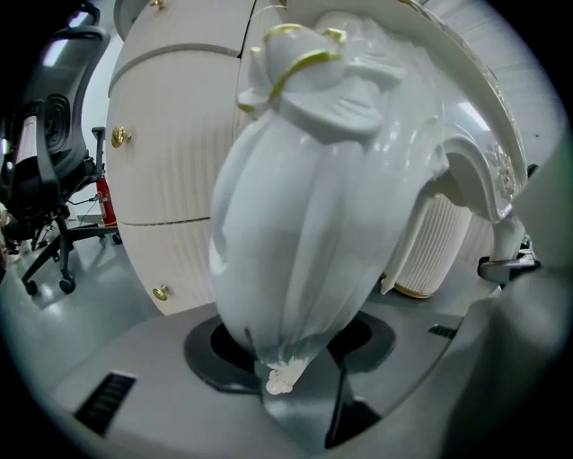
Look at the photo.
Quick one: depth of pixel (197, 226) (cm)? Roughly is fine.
28 cm
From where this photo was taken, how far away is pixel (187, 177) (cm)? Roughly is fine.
23 cm
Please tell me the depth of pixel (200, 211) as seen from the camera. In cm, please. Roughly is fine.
26 cm
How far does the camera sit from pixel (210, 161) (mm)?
225 mm
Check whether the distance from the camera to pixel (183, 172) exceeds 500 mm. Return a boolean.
false
